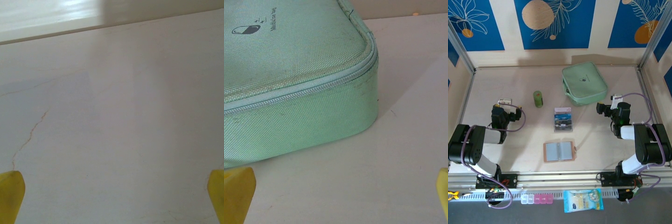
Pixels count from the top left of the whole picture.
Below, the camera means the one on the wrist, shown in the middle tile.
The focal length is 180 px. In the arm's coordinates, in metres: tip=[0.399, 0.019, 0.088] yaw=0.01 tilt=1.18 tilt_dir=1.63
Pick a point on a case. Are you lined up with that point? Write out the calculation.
Case: pixel (279, 70)
Going straight down, the gripper lands at: (355, 211)
Gap right in the image ≈ -0.050 m
Gap up in the image ≈ 0.081 m
Image right, in the arm's axes = (cos(yaw), sin(yaw)) = (cos(0.01), sin(0.01)) = (1.000, 0.010)
Image up, in the arm's axes = (-sin(yaw), cos(yaw)) = (-0.010, 1.000)
Move = gap right × image right + gap up × image up = -0.050 × (1.000, 0.010) + 0.081 × (-0.010, 1.000) = (-0.051, 0.081) m
New position = tip + move = (0.399, 0.019) + (-0.051, 0.081) = (0.348, 0.100) m
Distance to move = √((-0.051)² + 0.081²) = 0.096 m
Lined up (within 0.02 m)? 0.096 ≥ 0.02, so no
